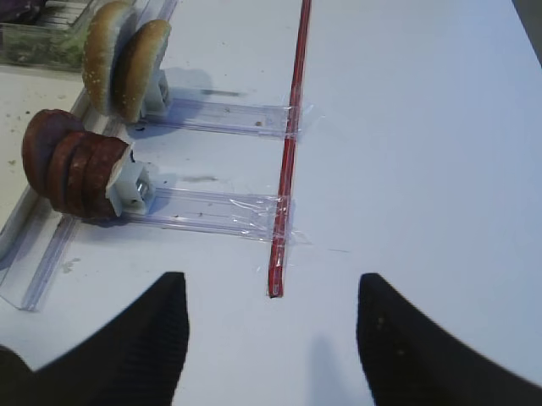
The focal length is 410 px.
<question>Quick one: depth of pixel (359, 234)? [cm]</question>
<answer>33.0 cm</answer>
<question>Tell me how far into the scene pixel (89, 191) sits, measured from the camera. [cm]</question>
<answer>29.1 cm</answer>
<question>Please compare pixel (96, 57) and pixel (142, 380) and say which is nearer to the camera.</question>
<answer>pixel (142, 380)</answer>
